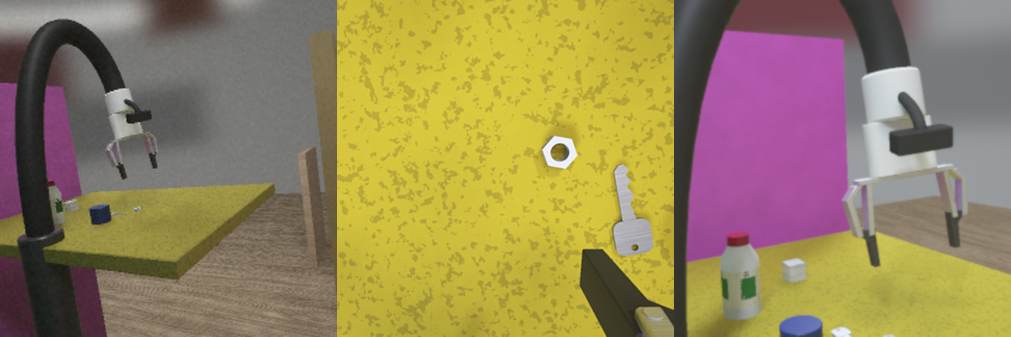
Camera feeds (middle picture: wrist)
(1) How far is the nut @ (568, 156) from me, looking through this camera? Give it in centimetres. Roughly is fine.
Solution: 22 centimetres
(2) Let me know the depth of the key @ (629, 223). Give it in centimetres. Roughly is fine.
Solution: 23 centimetres
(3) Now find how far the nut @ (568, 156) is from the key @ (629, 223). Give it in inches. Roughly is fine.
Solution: 2 inches
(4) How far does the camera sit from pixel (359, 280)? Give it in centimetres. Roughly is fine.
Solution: 23 centimetres
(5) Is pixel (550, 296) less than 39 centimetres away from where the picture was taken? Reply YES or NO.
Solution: YES
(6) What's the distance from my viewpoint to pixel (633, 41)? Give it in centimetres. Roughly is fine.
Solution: 22 centimetres
